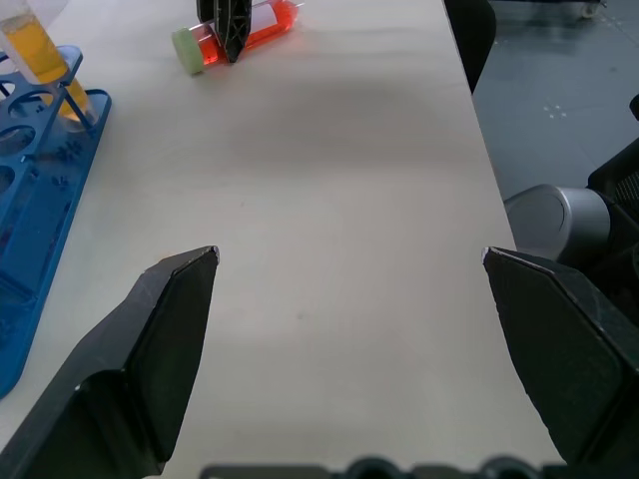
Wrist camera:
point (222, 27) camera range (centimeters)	32.1
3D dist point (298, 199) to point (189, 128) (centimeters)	11.7
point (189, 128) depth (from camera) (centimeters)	30.1
